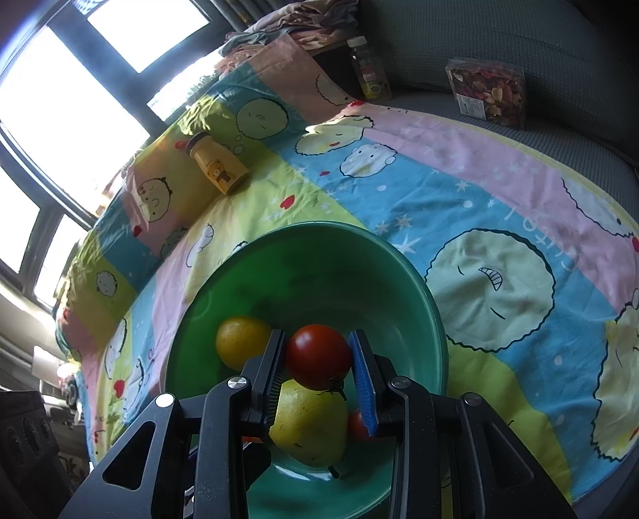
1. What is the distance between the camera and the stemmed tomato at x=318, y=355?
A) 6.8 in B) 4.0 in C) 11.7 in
B) 4.0 in
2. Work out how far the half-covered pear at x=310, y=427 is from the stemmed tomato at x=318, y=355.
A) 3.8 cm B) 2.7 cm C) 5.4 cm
C) 5.4 cm
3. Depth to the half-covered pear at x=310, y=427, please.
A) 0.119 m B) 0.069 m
A) 0.119 m
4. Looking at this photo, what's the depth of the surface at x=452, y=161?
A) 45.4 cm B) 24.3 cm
B) 24.3 cm
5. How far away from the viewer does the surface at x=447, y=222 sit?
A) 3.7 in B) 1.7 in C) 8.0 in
C) 8.0 in
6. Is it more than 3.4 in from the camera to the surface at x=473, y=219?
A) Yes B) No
A) Yes
